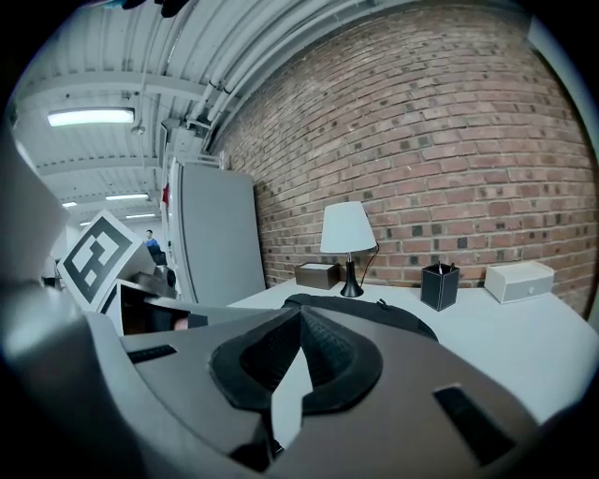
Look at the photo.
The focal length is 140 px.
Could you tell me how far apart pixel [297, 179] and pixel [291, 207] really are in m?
0.176

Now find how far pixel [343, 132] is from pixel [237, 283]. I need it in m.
1.082

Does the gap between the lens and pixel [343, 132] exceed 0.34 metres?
yes

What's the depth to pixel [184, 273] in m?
0.624

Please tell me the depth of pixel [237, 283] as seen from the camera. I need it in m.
0.874

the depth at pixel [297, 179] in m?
0.818

